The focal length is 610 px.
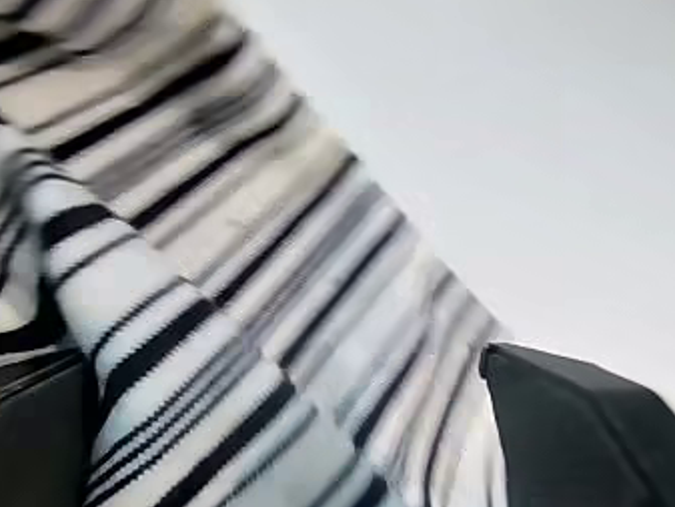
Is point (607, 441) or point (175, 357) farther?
point (175, 357)

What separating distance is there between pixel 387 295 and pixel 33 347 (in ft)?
0.309

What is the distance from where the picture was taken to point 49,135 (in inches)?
4.66

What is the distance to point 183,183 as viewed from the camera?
14.0 centimetres

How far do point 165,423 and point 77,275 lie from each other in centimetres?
2.7

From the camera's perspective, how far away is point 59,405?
7.5 centimetres

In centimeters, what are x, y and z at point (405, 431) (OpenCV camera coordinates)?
(1.6, 4.2, 14.0)

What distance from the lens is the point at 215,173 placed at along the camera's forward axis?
148 millimetres

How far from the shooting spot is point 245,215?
14.7cm

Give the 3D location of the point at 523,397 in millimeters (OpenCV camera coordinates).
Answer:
(27, 21, 87)

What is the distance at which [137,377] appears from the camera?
8.9 centimetres

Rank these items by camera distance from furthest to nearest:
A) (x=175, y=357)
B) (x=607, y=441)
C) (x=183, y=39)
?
(x=183, y=39) > (x=175, y=357) > (x=607, y=441)

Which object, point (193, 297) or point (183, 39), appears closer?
point (193, 297)

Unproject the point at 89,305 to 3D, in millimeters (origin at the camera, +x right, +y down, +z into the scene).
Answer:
(-38, 8, 91)

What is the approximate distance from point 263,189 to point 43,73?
0.054 metres

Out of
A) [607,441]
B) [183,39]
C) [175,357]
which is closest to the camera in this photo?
[607,441]

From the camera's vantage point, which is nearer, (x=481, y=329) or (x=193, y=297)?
(x=193, y=297)

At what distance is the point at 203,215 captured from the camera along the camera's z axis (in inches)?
5.49

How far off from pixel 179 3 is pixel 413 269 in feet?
0.295

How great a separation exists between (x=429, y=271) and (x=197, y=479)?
0.350ft

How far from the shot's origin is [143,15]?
0.466 feet

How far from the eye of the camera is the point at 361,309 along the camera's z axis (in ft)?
0.510
